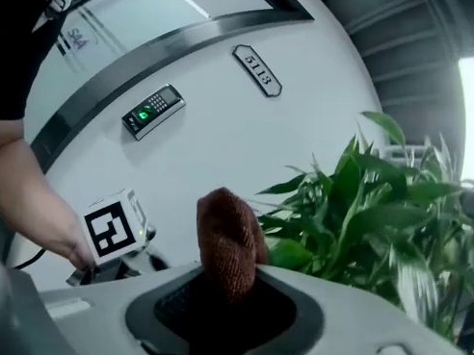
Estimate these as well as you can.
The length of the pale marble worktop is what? not in the image
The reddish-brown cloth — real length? roughly 7.0 centimeters
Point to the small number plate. (256, 69)
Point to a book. not found
